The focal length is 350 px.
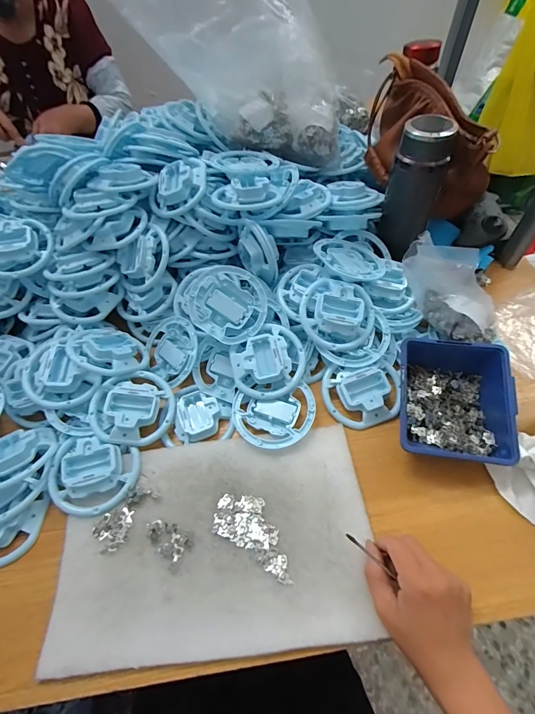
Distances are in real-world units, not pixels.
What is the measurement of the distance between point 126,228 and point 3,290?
0.202 meters

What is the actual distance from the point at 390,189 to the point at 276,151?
0.711 ft

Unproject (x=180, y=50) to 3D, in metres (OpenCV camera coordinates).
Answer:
(-0.137, -0.481, 0.542)

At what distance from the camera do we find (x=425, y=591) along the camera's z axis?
293 millimetres

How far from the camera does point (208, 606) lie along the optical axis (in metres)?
0.340

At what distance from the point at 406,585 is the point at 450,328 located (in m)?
0.306

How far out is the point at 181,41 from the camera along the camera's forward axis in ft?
1.744

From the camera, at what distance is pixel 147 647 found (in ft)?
1.065

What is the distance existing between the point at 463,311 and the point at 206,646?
45.0cm

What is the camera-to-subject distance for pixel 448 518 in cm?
37.9

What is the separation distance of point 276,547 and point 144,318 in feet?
1.210

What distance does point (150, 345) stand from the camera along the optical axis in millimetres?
523

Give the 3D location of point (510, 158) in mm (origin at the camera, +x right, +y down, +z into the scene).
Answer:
(1016, -826, 1441)

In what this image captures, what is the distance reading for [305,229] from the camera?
0.512 m

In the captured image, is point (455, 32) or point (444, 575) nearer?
point (444, 575)

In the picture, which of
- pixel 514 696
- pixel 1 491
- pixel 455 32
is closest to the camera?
pixel 1 491

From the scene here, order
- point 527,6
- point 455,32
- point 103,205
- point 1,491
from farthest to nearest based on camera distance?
point 527,6 > point 455,32 > point 103,205 > point 1,491

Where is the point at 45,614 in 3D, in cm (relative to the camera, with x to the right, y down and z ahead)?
(-22.7, 26.3, 35.2)

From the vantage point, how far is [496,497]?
0.383 meters

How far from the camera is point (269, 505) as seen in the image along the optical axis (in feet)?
1.277

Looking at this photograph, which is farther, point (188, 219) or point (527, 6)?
point (527, 6)

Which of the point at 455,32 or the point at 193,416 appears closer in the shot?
the point at 193,416

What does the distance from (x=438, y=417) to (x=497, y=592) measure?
178 mm
